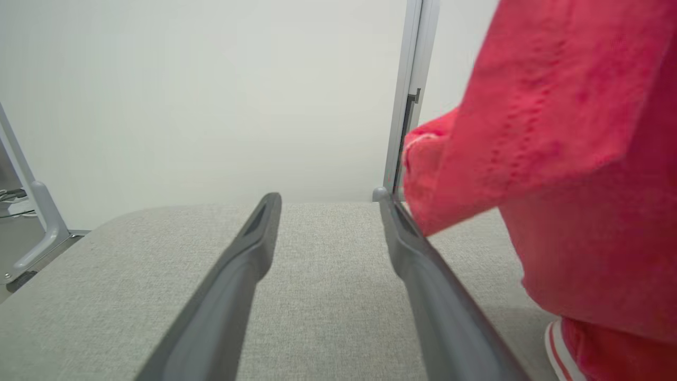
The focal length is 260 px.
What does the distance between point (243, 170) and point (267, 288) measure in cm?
50.9

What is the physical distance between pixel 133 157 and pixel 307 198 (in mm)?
484

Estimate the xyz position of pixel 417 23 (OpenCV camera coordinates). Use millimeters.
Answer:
(175, -345, 554)

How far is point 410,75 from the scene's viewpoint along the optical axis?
0.607 metres

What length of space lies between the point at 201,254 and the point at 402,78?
547 millimetres

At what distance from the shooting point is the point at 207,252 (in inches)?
11.87

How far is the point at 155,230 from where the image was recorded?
0.348 m

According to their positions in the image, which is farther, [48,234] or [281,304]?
[48,234]

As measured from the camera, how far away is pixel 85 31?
21.38 inches

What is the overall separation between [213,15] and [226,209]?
0.430 m

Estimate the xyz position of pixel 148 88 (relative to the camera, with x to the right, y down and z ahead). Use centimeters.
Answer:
(-45.0, -22.5, 60.4)

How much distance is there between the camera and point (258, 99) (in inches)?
24.47

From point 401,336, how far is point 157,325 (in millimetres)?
207

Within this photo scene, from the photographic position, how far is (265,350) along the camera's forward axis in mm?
198

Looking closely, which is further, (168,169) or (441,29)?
(168,169)

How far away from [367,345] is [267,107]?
56.2 centimetres

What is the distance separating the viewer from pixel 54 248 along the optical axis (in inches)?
29.32

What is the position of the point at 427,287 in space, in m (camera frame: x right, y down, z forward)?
(0.024, 0.028, 0.067)

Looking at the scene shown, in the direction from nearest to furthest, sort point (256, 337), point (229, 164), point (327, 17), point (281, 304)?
point (256, 337)
point (281, 304)
point (327, 17)
point (229, 164)

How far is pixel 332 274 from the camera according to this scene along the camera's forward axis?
269 mm

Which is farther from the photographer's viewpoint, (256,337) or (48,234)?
(48,234)

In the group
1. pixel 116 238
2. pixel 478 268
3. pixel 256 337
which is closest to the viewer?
pixel 256 337

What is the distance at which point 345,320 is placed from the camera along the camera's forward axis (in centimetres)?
22.1
